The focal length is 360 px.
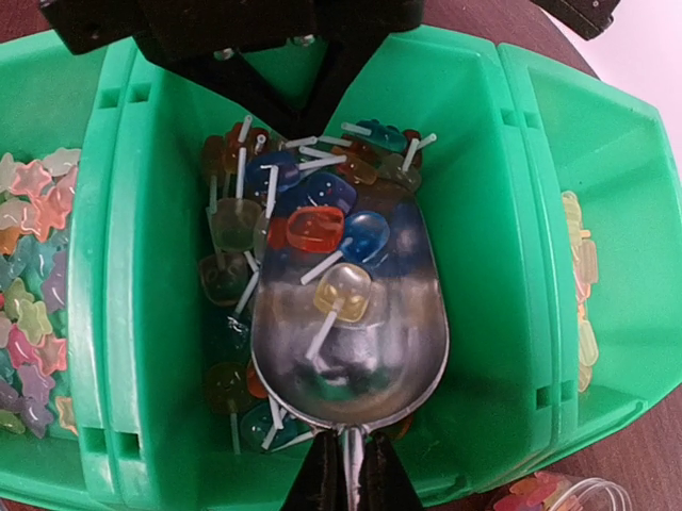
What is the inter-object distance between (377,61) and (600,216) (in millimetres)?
170

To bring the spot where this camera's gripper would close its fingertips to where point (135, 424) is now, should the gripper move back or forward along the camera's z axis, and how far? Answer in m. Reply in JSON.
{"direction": "back", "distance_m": 0.028}

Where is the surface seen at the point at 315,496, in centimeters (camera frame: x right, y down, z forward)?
(-0.6, 4.9, 6.1)

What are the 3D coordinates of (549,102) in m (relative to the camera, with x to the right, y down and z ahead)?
(0.088, -0.065, 0.130)

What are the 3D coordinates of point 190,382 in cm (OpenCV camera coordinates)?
(-5.3, 4.4, 10.9)

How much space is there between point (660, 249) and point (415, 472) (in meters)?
0.173

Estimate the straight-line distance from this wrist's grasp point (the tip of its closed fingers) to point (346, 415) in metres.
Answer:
0.011

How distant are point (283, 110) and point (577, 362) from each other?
0.127 metres

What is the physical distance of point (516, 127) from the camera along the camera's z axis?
0.344 feet

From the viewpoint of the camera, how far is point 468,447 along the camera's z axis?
0.118 metres

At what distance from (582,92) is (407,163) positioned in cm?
8.6

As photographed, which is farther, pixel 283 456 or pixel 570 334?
pixel 283 456

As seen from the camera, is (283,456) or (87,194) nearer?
(87,194)

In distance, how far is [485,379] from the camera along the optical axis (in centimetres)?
11.1

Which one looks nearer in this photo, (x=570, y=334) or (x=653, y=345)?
(x=570, y=334)

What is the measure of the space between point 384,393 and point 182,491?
66mm

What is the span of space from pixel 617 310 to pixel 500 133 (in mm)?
154

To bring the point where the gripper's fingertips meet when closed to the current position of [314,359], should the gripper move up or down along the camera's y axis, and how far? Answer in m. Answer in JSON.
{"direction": "up", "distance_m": 0.024}

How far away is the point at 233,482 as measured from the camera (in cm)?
10.5

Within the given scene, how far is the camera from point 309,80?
112mm

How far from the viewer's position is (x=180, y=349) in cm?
10.1

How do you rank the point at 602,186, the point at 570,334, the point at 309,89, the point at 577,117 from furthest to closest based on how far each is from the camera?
1. the point at 602,186
2. the point at 577,117
3. the point at 309,89
4. the point at 570,334

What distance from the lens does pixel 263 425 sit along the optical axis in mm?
131

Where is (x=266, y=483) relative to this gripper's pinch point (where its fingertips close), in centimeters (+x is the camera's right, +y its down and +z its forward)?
(-3.0, 2.7, 1.5)

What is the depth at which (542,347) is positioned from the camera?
9.1cm

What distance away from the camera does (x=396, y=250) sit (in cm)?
11.8

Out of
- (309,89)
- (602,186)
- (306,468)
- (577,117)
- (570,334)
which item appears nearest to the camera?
(306,468)
